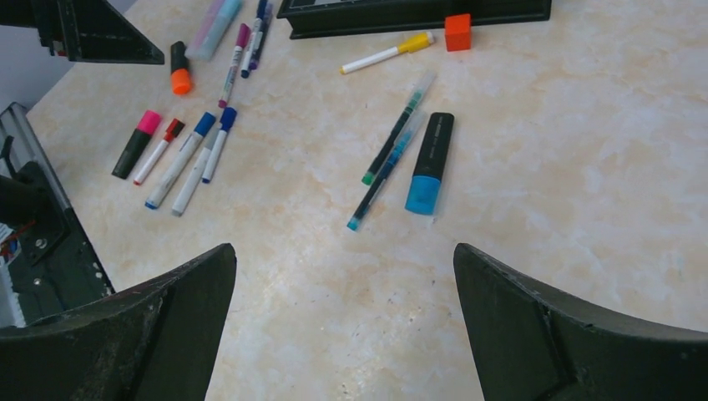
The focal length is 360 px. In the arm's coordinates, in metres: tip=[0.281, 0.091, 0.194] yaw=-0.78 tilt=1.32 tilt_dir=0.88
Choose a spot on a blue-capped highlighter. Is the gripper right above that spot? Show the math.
Blue-capped highlighter: at (428, 170)
Where the gripper would land: (415, 313)
Error right in the image ≈ 0.024 m
Error up in the image ≈ 0.124 m
Image right, in the arm's axes = (cos(yaw), sin(yaw)) = (cos(-0.78), sin(-0.78)) = (0.711, -0.703)
Image up, in the arm's axes = (-sin(yaw), cos(yaw)) = (0.703, 0.711)
Move = error right × image right + error up × image up = 0.024 × (0.711, -0.703) + 0.124 × (0.703, 0.711) = (0.104, 0.071) m
Goal = tip + move = (0.281, 0.091) + (0.104, 0.071) = (0.385, 0.162) m
Distance to move = √(0.104² + 0.071²) = 0.126 m
Lined up (within 0.02 m)? 0.126 ≥ 0.02, so no
